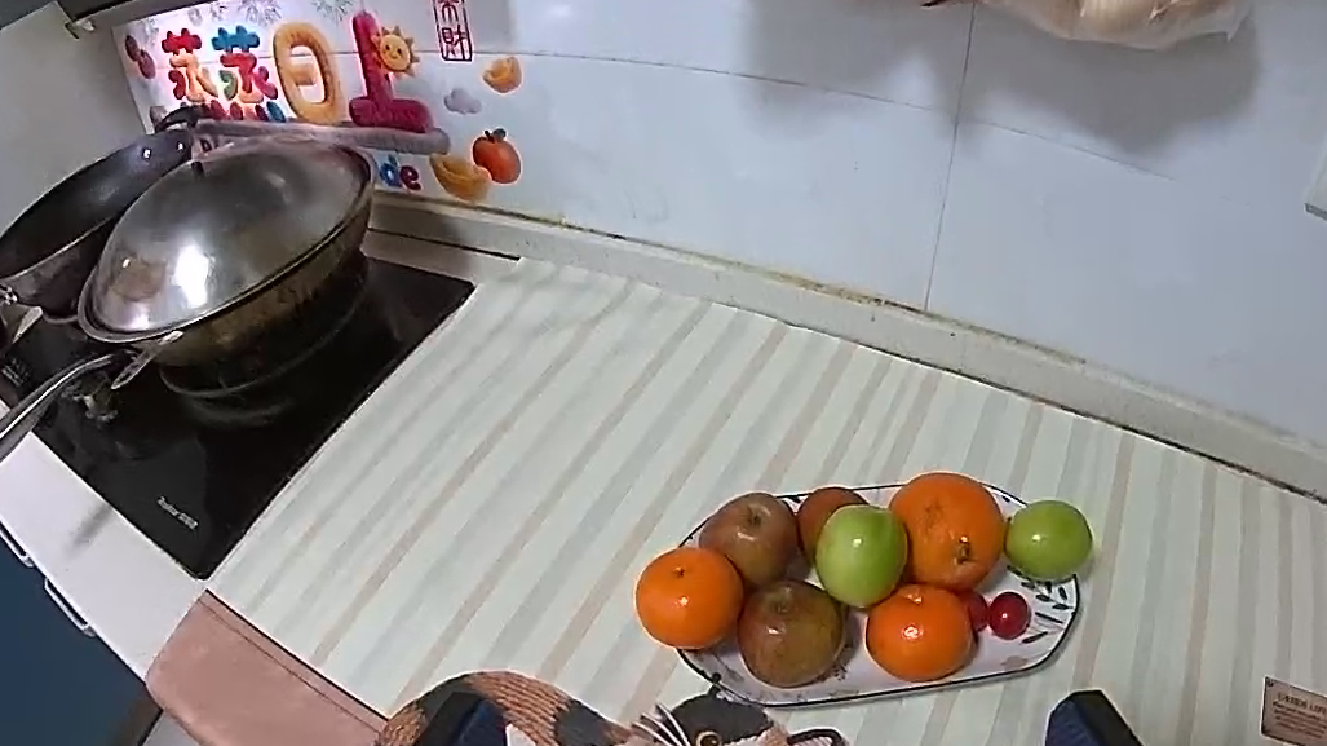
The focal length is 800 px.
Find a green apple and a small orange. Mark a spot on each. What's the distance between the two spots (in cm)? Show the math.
Green apple: pixel (863, 551), depth: about 45.6 cm
Small orange: pixel (690, 592), depth: about 44.9 cm
Offset across the image: about 10.2 cm
Depth offset = 45.6 - 44.9 = 0.7 cm
Total distance = sqrt(offset across the image^2 + depth offset^2) = sqrt(10.2^2 + 0.7^2) = 10.2 cm
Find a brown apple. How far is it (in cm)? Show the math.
Pixel: (755, 533)
Edges: (722, 508), (790, 563)
Apparent size = sqrt((790 - 722)^2 + (563 - 508)^2) = 87 px
True size: about 5.5 cm
Distance = focal length * true size / apparent size = 800 * 5.5 / 87 = 50.6 cm
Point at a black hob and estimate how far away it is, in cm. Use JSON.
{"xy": [188, 463], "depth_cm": 59.4}
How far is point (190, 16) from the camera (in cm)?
69.1
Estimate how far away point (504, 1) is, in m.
0.577
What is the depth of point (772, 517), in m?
0.493
